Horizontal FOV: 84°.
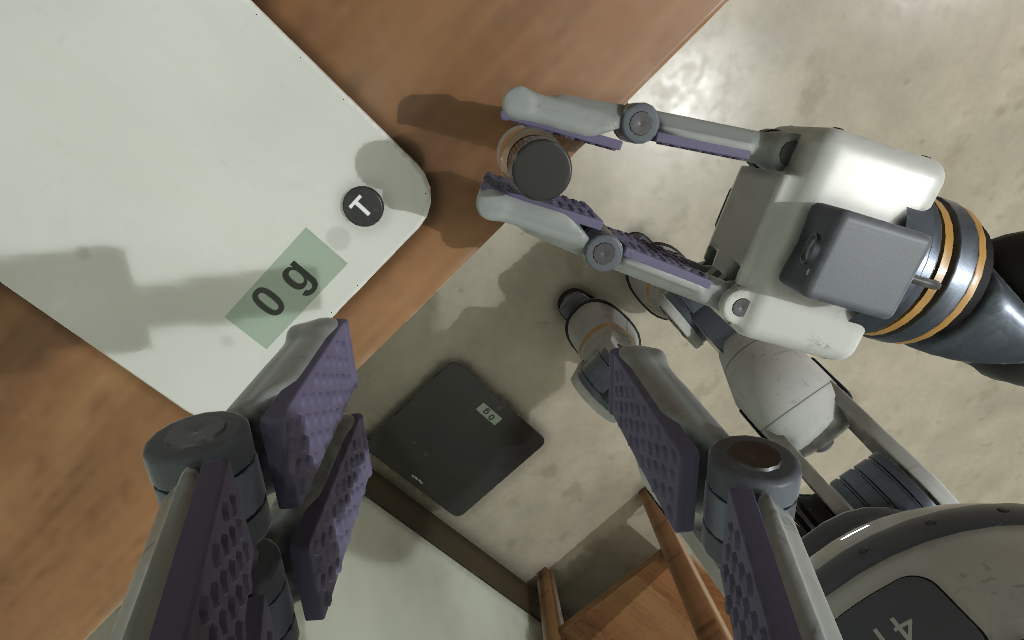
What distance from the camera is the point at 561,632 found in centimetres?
127.9

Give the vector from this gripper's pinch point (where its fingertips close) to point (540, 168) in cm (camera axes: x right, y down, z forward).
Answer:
(1.5, -7.2, 5.1)

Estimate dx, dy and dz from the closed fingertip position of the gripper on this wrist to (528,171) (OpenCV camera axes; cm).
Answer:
(1.1, -7.1, 5.1)

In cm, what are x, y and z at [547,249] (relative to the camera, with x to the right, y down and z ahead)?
(7.3, -14.6, 116.8)

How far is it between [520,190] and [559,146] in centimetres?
1.8

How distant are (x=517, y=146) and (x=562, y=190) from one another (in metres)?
0.022

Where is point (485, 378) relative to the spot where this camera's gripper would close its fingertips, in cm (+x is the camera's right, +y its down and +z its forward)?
(-5.4, 10.7, 113.1)

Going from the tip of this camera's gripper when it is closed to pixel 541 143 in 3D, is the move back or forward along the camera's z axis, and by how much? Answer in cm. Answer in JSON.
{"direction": "forward", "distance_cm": 4.9}

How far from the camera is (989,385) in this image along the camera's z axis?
4.475 feet

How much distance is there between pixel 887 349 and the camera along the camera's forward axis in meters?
1.309

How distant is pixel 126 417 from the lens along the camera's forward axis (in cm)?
30.0

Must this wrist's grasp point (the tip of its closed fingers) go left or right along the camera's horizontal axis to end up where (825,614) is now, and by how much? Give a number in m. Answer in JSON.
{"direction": "right", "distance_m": 0.046}

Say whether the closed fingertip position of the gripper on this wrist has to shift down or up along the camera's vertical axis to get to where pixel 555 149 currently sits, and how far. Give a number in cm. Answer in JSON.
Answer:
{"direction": "up", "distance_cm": 7.8}

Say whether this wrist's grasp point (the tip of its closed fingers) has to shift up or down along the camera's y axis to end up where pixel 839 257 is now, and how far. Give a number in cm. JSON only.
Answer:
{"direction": "up", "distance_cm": 4.5}

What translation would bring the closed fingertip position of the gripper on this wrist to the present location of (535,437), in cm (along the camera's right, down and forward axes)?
(5.9, 24.7, 116.7)

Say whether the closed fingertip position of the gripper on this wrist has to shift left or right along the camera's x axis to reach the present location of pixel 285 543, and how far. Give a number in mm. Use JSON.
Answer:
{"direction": "left", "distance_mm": 37}

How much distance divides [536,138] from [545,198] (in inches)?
0.75

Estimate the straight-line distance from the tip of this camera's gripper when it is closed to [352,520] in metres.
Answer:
0.038

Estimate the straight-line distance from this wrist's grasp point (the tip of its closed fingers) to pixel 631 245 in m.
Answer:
0.120

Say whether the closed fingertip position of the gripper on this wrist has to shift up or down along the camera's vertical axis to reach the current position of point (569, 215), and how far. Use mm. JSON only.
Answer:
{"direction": "up", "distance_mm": 62}
